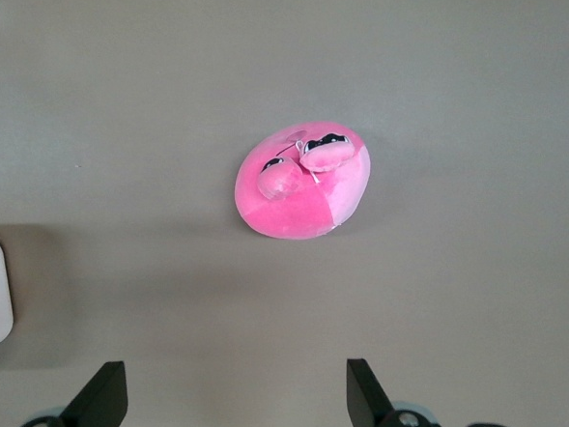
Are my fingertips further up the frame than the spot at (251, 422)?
Yes

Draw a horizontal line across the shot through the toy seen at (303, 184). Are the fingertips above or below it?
Below

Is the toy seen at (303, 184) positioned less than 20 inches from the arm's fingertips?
Yes

